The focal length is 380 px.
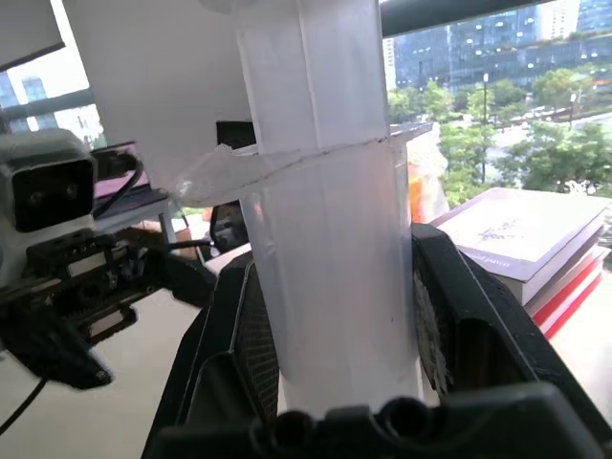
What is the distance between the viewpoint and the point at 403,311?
0.082 meters

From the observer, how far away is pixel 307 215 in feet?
0.234

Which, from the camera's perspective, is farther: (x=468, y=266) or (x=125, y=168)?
(x=125, y=168)

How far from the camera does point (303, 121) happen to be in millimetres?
68

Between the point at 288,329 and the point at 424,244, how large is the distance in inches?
1.35

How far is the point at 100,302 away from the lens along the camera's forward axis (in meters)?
0.193

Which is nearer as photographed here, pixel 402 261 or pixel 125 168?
pixel 402 261

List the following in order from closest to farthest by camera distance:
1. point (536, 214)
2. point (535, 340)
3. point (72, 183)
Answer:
point (535, 340)
point (72, 183)
point (536, 214)

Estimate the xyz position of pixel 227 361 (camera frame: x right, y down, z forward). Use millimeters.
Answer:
(-12, 22, 62)

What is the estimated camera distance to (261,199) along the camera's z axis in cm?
7.3

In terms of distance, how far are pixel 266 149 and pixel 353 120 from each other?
0.68 inches

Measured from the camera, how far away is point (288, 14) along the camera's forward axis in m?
0.063

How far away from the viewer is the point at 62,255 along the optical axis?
0.179 m

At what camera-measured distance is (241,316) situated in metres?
0.070

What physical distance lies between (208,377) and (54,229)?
168 mm

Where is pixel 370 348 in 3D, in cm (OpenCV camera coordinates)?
(1.5, 2.6, 8.1)

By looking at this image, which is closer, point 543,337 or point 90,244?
point 543,337

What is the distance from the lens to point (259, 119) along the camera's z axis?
0.072 metres

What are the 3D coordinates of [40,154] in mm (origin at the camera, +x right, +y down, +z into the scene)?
(-121, -35, 173)

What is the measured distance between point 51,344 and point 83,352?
0.013m

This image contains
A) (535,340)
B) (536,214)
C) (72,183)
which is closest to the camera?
(535,340)

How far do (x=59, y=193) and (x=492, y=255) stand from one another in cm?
36.4

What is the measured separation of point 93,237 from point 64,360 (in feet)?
0.235
